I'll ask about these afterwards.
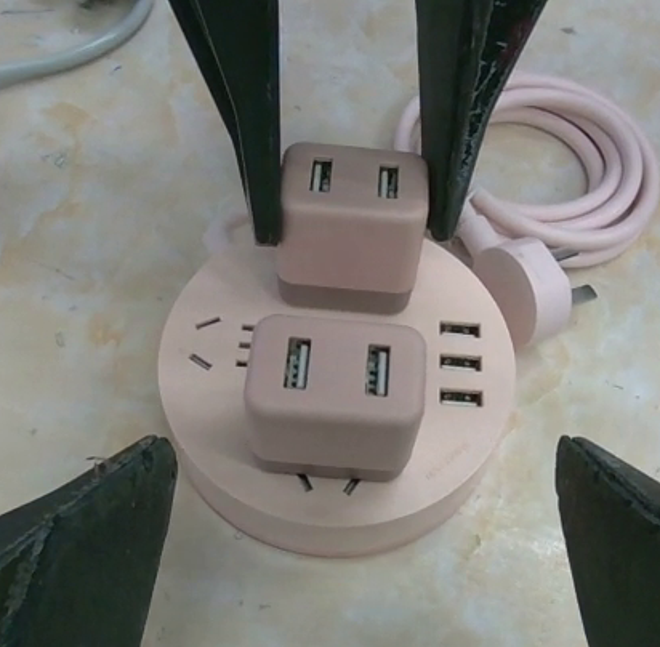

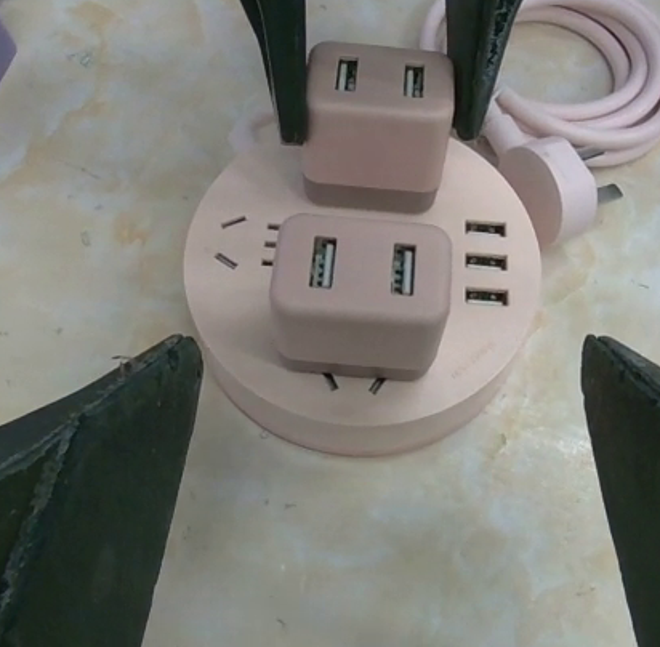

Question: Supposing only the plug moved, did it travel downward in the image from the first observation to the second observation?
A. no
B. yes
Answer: A

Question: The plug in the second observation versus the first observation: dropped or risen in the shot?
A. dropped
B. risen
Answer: B

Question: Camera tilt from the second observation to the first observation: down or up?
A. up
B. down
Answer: A

